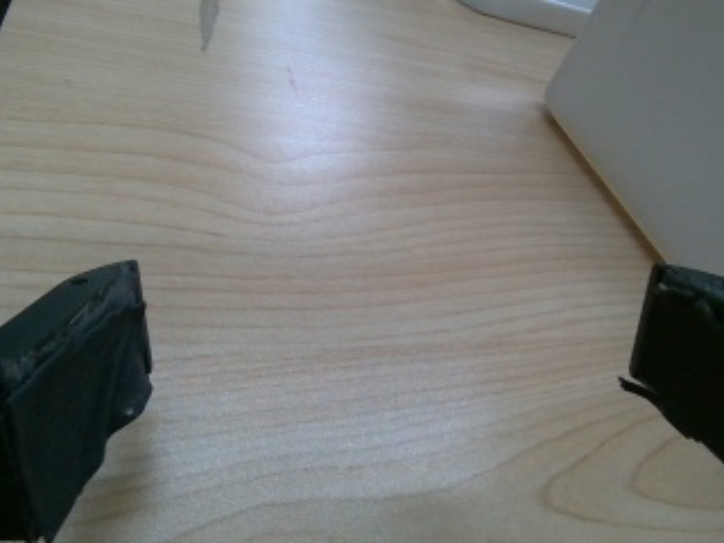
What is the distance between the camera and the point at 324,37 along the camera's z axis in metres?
0.271

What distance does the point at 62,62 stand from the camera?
0.595 ft

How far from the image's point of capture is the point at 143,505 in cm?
9.9

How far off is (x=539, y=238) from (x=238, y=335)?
0.460ft

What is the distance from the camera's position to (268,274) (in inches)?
6.00

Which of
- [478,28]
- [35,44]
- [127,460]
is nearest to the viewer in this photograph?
[127,460]

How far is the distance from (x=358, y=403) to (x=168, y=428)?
5.0 centimetres

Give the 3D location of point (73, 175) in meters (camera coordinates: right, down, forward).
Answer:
(-0.091, -0.030, 0.149)

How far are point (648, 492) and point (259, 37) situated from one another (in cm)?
25.1

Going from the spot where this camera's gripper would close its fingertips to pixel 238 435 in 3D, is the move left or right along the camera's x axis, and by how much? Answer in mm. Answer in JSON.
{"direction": "left", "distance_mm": 35}

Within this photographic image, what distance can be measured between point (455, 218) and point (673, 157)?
101 mm

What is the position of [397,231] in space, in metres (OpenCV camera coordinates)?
(0.013, -0.015, 0.187)

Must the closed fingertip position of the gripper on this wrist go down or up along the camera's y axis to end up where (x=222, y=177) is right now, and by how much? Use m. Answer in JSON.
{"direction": "up", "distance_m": 0.040}

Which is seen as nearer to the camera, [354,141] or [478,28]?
[354,141]

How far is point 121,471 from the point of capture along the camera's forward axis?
0.101 m

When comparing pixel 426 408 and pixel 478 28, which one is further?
pixel 478 28

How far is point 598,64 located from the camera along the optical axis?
0.248 m

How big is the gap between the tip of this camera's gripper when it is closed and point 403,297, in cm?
5.5

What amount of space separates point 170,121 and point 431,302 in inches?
4.66

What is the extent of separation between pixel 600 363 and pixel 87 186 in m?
0.184

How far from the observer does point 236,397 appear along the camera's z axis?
12.4cm

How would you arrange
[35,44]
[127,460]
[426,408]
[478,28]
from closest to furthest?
[127,460] < [426,408] < [35,44] < [478,28]

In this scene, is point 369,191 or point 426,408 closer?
point 426,408

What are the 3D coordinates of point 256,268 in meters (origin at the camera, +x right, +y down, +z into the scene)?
(-0.033, -0.001, 0.152)

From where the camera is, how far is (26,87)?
0.545ft

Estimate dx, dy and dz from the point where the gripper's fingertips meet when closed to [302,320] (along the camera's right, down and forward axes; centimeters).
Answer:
(-2.3, 0.8, 3.3)

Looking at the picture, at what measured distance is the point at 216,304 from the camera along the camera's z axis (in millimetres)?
139
